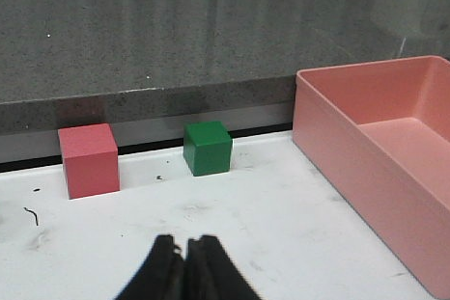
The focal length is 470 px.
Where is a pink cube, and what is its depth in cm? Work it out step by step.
Position in the image: (89, 149)
Endpoints: (85, 126), (96, 194)
Apparent span = sqrt((96 - 85)**2 + (194 - 126)**2) = 69 px
Actual span ~ 8.3 cm
Distance = focal length * actual span / apparent span = 470 * 8.3 / 69 = 56.5 cm
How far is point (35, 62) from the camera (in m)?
0.625
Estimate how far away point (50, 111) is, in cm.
56.0
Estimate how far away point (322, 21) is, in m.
0.823
